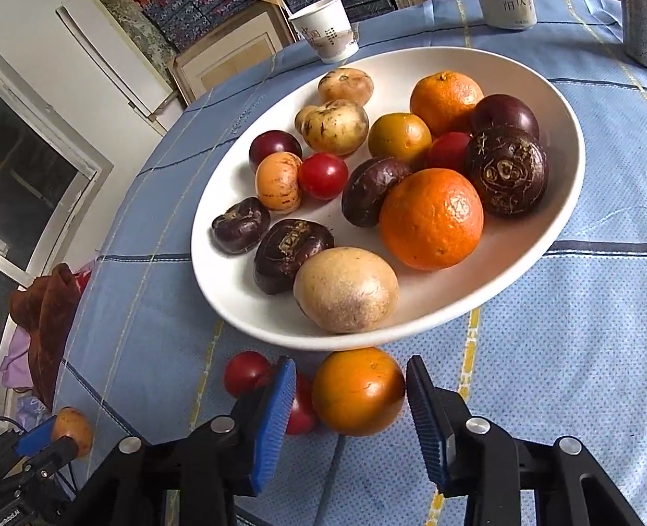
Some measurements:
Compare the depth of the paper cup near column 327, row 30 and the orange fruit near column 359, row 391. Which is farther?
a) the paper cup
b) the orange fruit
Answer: a
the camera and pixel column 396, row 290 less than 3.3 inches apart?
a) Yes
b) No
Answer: b
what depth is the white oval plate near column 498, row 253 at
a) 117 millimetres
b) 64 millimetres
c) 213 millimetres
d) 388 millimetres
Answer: a
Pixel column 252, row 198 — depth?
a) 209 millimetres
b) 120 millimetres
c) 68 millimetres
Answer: a
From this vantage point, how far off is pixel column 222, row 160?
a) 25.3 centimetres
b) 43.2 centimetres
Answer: a
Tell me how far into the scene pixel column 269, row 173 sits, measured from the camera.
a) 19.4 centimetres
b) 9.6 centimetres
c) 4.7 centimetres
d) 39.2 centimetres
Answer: a
